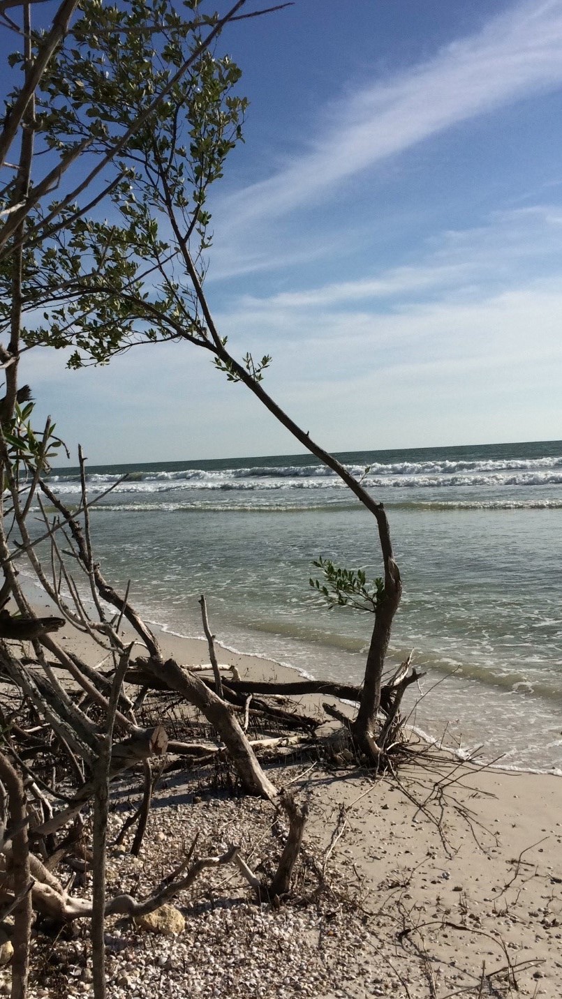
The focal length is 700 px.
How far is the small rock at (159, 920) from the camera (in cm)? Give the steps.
Edge pixels: (134, 919), (185, 919)
Physical size ≈ 21.8 cm
Apparent size = 185 − 134 = 51 px
Depth = focal length × physical size ÷ apparent size = 700 × 21.8 ÷ 51 = 299.2 cm
